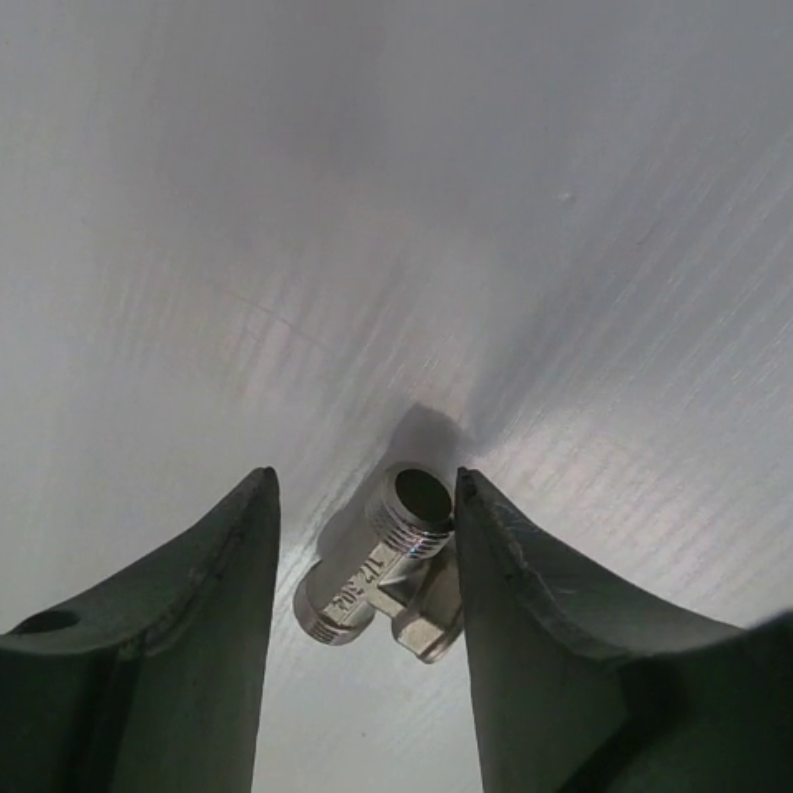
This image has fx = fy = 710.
At which pixel can you see a tiny silvery metal fitting, and how far away, in inches? <389, 564>, 6.1 inches
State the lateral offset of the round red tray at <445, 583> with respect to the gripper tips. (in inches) Not in this picture.
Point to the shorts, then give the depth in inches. Not found.
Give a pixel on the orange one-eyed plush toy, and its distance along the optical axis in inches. Not found.
